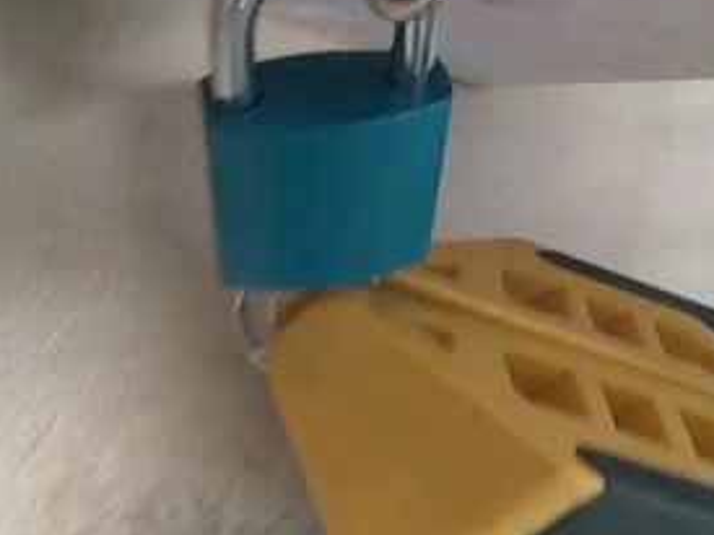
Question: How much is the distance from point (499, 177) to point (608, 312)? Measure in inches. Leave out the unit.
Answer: 3.1

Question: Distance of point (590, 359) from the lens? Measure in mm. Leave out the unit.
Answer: 130

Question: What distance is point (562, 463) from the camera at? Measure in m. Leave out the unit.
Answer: 0.109

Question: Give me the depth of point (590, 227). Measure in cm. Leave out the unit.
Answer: 26.2

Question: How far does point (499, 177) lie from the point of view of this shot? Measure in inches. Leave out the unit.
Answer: 8.7

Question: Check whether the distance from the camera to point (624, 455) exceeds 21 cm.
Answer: No.

